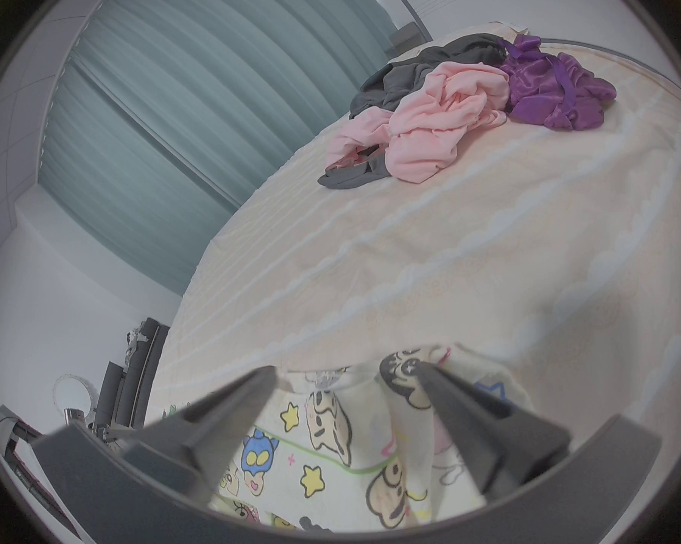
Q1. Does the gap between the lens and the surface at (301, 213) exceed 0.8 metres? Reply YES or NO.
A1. NO

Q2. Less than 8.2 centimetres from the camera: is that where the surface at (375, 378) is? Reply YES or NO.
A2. NO

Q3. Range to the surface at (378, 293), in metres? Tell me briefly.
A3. The distance from the camera to the surface at (378, 293) is 0.163 metres.

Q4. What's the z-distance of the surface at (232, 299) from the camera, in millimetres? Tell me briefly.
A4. The estimated depth of the surface at (232, 299) from the camera is 371 millimetres.

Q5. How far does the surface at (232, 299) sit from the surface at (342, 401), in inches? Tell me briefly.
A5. Measured point to point, the surface at (342, 401) and the surface at (232, 299) are 13.9 inches apart.

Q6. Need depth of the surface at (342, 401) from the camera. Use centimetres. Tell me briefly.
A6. The depth of the surface at (342, 401) is 9.8 centimetres.

